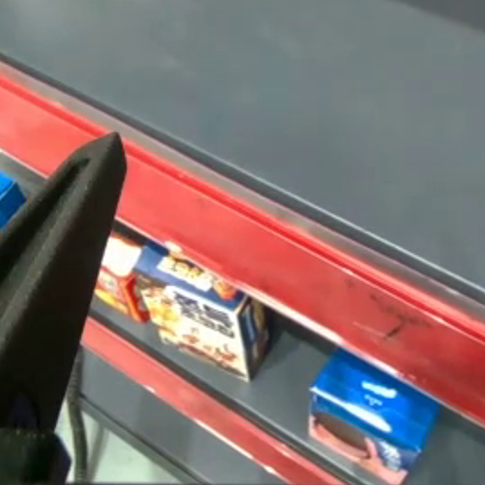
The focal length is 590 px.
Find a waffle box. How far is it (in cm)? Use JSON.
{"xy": [210, 319], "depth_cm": 55.9}
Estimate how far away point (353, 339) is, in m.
0.28
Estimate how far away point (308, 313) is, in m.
0.28
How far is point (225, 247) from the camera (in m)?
0.29
